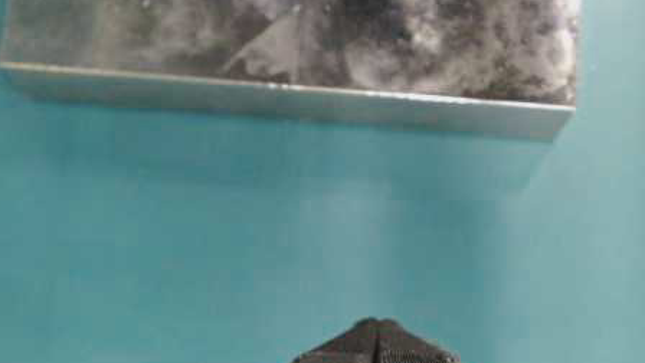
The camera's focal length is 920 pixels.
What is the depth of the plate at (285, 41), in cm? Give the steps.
Real size: about 14.4 cm
Edge pixels: (0, 55), (576, 55)
Size in the image = 576 - 0 = 576 px
Depth = focal length * real size / size in the image = 920 * 14.4 / 576 = 23.0 cm
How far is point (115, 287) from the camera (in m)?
0.24
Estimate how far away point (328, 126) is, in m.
0.25
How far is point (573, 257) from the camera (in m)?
0.25
